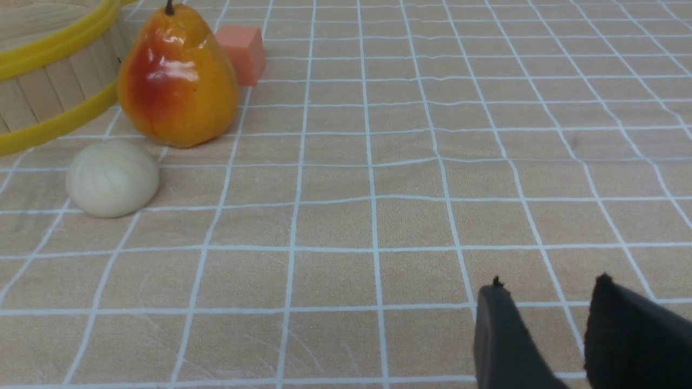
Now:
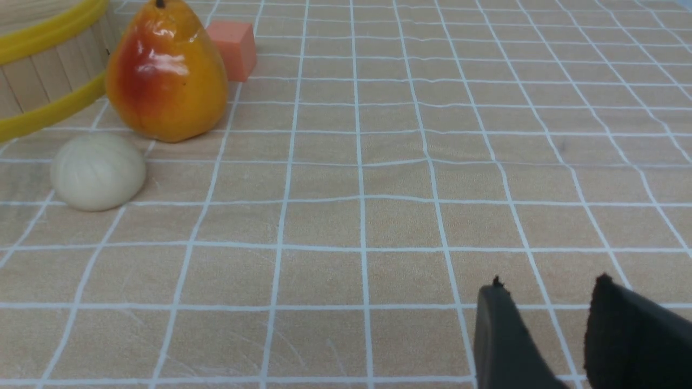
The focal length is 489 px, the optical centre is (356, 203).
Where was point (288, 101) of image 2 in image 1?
[297, 103]
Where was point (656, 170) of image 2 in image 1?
[670, 164]
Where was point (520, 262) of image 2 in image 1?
[534, 260]
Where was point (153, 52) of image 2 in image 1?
[164, 59]
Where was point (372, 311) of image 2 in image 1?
[385, 311]
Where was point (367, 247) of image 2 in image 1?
[379, 248]
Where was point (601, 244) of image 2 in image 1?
[615, 239]
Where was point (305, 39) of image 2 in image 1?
[313, 41]
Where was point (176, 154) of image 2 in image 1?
[188, 160]
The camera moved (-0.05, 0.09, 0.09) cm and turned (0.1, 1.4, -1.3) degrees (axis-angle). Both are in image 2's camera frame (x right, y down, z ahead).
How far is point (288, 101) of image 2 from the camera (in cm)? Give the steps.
In image 1: (297, 103)
Lens distortion: small
With the camera's turn undone = (297, 103) rotated by (-0.1, -1.4, 1.3) degrees = (287, 102)
Shift in x = 287 − 288 = -1 px, too small to triangulate
Estimated depth ≈ 38.9 cm
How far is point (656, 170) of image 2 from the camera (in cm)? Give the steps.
In image 1: (670, 164)
Lens distortion: small
With the camera's turn undone = (670, 164) rotated by (-0.1, -1.4, 1.3) degrees = (654, 172)
Shift in x = 654 − 656 = -2 px, too small to triangulate
Estimated depth ≈ 33.5 cm
